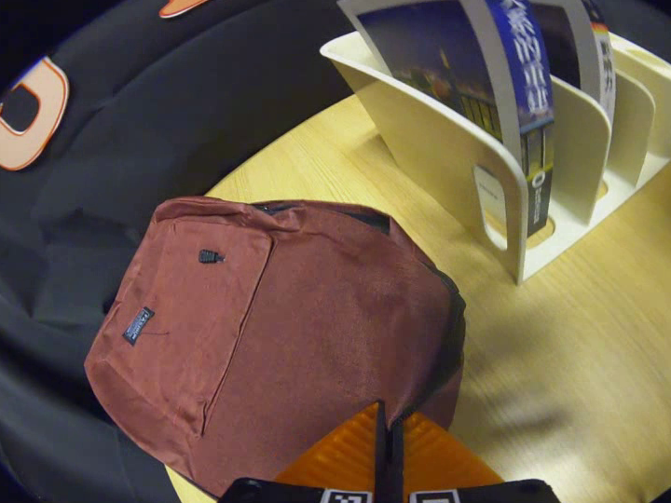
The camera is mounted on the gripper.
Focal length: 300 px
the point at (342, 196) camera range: 375 millimeters
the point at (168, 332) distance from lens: 269 millimeters
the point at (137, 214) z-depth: 499 millimeters
